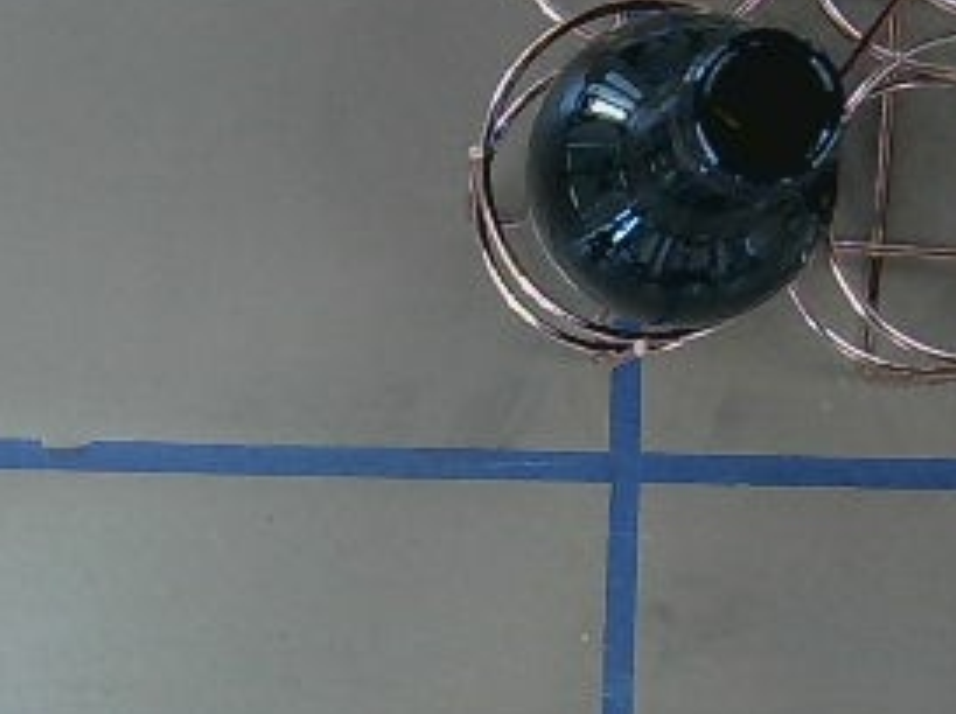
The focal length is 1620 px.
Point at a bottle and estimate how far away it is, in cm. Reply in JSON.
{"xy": [688, 134], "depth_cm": 27.4}
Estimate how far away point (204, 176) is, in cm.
52.6
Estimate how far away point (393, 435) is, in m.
0.528
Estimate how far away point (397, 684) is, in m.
0.530
